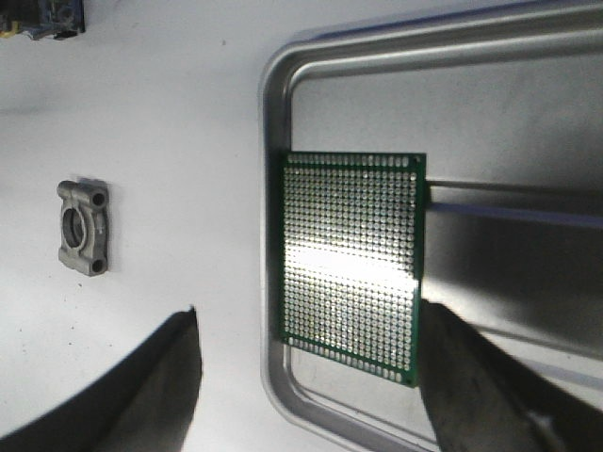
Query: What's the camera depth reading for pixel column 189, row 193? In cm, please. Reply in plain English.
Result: It's 22.6 cm away.
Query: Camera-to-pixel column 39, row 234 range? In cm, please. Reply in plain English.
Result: Roughly 33.5 cm from the viewpoint.
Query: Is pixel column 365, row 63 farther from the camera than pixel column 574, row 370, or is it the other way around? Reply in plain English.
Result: Pixel column 365, row 63.
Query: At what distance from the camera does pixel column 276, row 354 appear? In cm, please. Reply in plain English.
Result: 19.4 cm, roughly.
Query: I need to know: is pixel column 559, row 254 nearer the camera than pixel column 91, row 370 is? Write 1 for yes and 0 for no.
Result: 1
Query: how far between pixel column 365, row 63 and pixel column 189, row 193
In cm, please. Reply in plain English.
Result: Roughly 11.1 cm.
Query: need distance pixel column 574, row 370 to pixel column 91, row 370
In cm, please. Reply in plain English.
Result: Best guess: 28.6 cm.
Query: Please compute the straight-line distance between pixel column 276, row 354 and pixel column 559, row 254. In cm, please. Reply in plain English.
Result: ~11.4 cm
